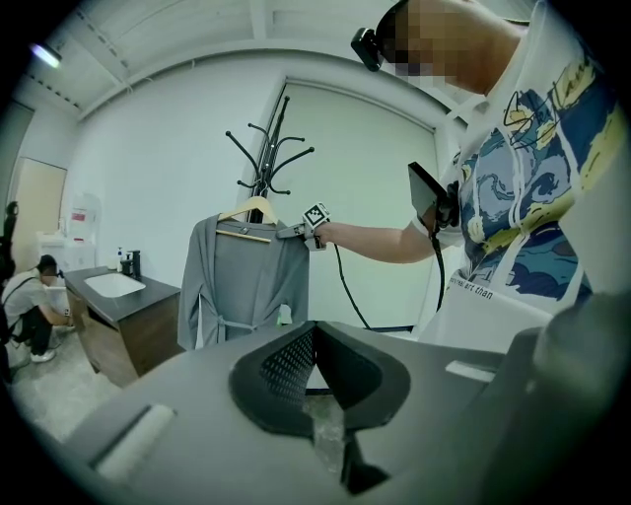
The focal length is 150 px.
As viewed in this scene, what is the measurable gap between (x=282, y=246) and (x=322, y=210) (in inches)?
7.08

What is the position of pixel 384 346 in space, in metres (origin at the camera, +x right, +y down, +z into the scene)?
(0.035, 0.049, 0.065)

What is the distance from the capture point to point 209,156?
731 mm

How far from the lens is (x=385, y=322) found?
967 millimetres

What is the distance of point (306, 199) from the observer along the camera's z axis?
0.858m

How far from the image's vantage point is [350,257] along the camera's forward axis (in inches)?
35.65

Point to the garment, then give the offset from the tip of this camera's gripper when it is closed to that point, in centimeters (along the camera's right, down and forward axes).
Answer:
(246, 281), offset (-24.8, 5.4, 37.5)

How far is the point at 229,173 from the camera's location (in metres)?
0.760

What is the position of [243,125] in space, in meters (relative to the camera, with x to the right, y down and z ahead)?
(-0.487, -0.837, 0.761)

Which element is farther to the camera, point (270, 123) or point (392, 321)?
point (392, 321)

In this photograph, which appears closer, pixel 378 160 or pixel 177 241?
pixel 177 241

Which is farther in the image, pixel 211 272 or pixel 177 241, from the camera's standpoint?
pixel 177 241

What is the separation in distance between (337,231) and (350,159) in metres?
0.694

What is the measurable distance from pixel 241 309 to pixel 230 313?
0.046 m

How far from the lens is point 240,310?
476 millimetres

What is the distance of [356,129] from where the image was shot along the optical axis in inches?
34.00

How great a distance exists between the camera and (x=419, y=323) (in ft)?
3.280

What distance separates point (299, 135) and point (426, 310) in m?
1.575
